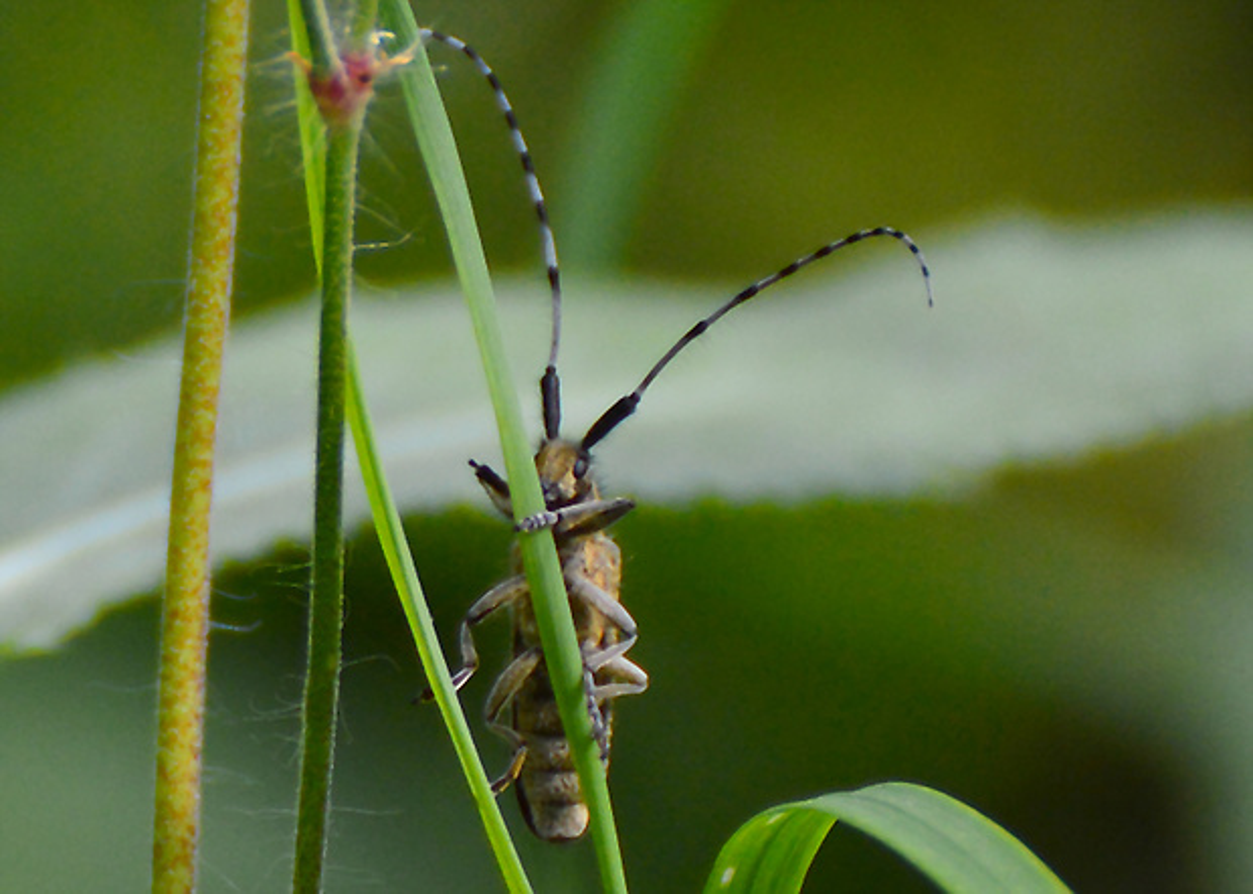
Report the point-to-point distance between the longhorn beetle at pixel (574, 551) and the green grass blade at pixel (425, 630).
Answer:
1.1 in.
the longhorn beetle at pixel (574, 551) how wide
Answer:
0.2 in.
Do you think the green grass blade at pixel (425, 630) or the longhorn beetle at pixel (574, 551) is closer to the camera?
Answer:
The green grass blade.
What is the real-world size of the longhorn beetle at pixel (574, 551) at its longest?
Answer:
1.5 in.
